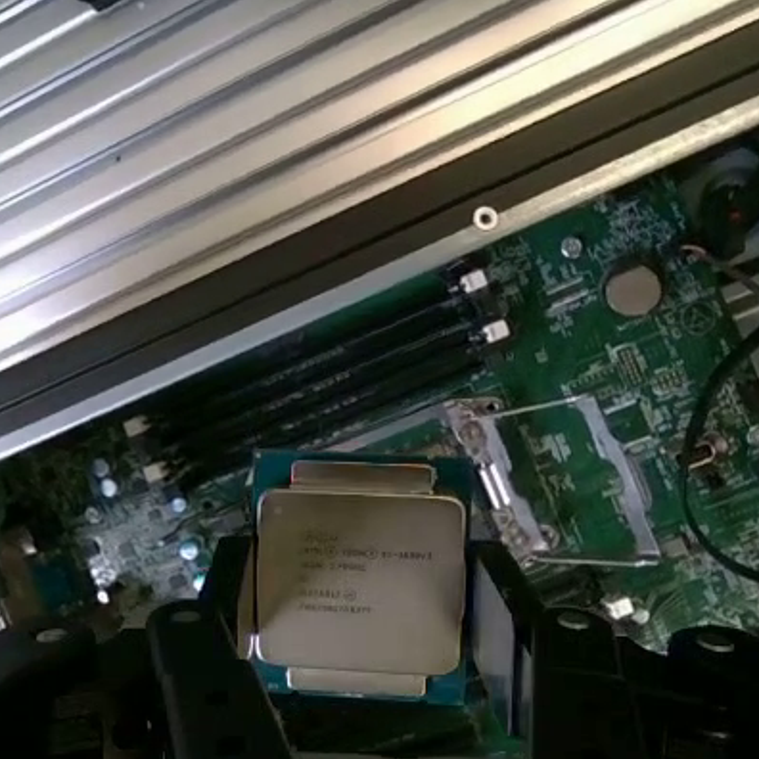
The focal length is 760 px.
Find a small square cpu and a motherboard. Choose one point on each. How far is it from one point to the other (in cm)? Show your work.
Small square cpu: at (357, 574), depth ~ 13.9 cm
Motherboard: at (549, 361), depth ~ 29.7 cm
Gap across the image ~ 9.5 cm
Depth gap = 29.7 - 13.9 = 15.8 cm
Total distance = sqrt(gap across the image**2 + depth gap**2) = sqrt(9.5**2 + 15.8**2) = 18.4 cm
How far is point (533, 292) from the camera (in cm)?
29.7
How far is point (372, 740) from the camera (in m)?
0.318
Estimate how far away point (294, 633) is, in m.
0.140
